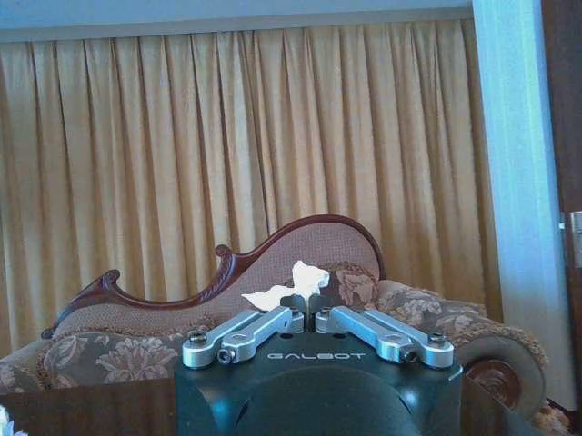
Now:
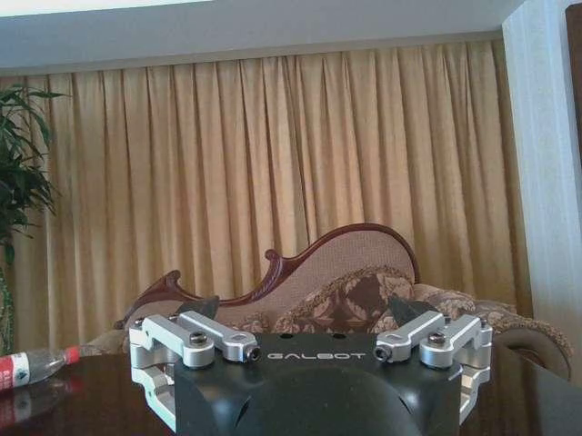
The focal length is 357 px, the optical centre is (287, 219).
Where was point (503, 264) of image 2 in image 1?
[472, 256]
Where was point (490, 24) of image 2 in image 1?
[460, 1]
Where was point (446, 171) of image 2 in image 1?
[414, 158]
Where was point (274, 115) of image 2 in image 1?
[229, 97]
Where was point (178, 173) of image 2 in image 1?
[123, 160]
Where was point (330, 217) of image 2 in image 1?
[292, 208]
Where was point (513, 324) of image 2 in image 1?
[482, 332]
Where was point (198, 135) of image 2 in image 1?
[145, 118]
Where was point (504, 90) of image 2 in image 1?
[474, 73]
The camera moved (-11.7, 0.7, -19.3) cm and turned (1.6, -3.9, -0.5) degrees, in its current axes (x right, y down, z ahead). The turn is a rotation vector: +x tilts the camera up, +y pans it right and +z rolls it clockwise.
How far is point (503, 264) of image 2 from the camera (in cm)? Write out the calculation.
Same point in image 1: (472, 256)
Lens distortion: small
Corrected for the turn = (472, 256) rotated by (-1.6, 3.9, 0.5) degrees = (504, 270)
Parallax in y = 270 − 264 = 6 px, too small to triangulate
Depth by eye ≈ 252.2 cm
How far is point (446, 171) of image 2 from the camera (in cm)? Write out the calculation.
Same point in image 1: (414, 158)
Lens distortion: small
Corrected for the turn = (414, 158) rotated by (-1.6, 3.9, 0.5) degrees = (442, 168)
Parallax in x = 442 − 446 = -4 px, too small to triangulate
Depth by eye ≈ 255.6 cm
